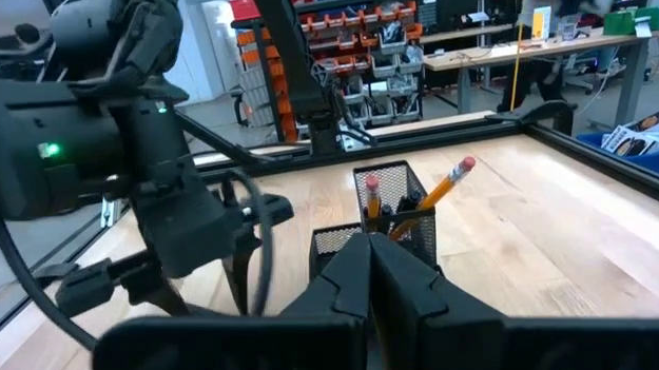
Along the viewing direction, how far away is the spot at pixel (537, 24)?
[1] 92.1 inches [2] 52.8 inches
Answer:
1
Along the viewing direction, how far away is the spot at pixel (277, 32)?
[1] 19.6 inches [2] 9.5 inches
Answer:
1
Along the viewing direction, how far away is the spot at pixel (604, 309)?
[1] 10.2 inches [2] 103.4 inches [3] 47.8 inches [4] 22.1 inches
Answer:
1
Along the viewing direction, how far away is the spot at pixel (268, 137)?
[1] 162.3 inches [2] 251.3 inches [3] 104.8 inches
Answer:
3
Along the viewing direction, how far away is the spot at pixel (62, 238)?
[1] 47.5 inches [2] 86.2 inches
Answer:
2
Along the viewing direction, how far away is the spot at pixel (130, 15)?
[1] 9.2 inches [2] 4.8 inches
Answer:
1
